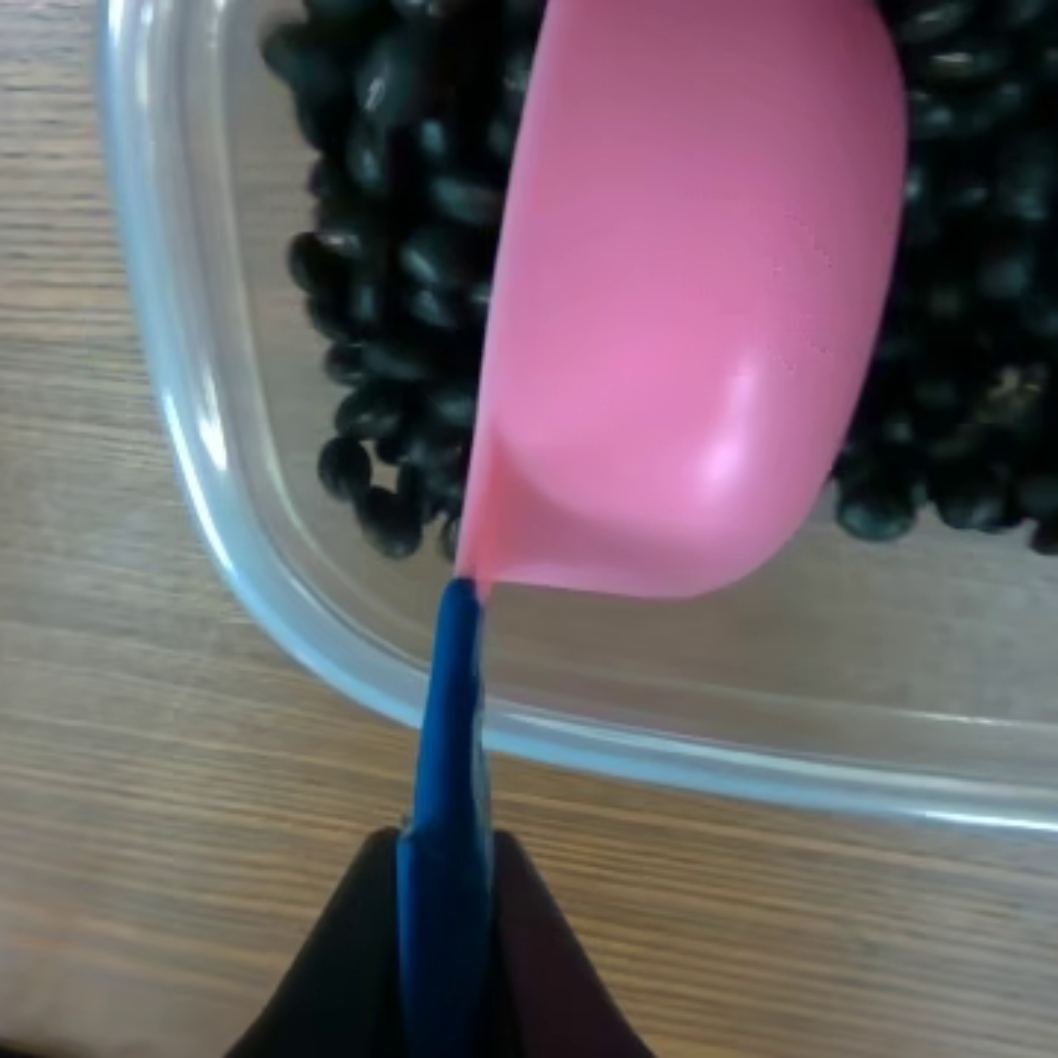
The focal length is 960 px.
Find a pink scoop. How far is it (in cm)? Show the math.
Position in the image: (695, 265)
Edge pixels: (498, 271), (880, 319)
Size in pixels = √((880 - 498)² + (319 - 271)²) = 385 px
Real size ≈ 4.0 cm
Depth = focal length · real size / size in pixels = 960 · 4.0 / 385 = 10.0 cm
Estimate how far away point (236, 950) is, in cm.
32.3
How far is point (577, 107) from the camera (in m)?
0.090
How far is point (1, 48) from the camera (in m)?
0.163
